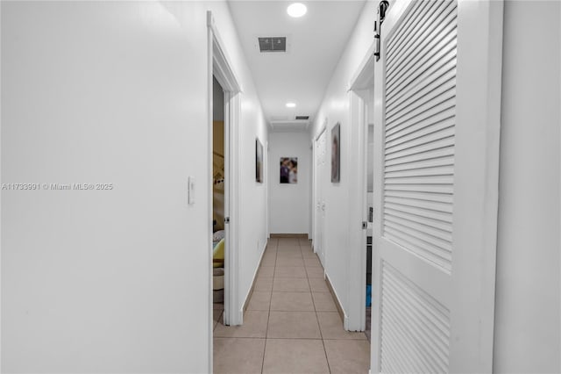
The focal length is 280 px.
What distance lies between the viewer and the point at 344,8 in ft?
6.54

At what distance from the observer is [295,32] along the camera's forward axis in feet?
7.57

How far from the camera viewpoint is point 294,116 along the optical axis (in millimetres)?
5074

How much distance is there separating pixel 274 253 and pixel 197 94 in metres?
4.03

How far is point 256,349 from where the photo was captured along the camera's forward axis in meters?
2.06

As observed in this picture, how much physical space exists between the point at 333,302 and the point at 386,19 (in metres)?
2.57

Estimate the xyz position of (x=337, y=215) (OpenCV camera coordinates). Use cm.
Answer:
(59, 29, 283)

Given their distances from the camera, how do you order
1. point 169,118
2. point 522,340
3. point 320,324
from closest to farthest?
point 522,340
point 169,118
point 320,324

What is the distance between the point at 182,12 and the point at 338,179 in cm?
203

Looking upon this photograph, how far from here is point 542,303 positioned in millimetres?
587

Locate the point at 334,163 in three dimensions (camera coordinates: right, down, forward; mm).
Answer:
(578, -249, 2955)

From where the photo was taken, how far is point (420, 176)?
3.26 feet

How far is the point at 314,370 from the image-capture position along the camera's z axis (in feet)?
6.09

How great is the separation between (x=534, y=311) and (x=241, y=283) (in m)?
2.15

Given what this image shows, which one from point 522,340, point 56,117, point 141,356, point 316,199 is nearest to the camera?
point 56,117

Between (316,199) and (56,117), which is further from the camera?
(316,199)

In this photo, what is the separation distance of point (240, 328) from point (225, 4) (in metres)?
2.49

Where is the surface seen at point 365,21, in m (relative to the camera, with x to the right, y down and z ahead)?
(0.59, -1.16, 1.93)

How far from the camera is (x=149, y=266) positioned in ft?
2.82

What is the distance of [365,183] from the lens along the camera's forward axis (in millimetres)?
2266

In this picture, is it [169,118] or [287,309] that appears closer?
[169,118]

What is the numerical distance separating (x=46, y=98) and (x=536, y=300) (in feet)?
3.49

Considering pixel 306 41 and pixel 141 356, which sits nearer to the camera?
pixel 141 356
